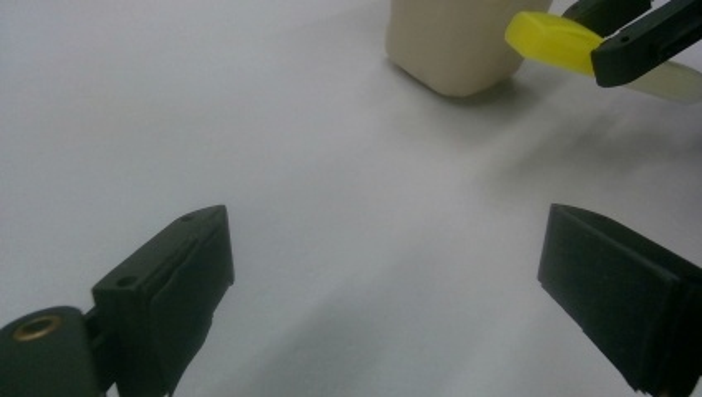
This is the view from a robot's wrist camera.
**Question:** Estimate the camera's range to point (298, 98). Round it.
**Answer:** 23 cm

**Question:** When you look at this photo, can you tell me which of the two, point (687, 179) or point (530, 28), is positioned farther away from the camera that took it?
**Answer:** Point (687, 179)

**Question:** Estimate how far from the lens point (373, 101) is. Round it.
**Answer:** 23 cm

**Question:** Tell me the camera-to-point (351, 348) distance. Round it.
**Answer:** 13 cm

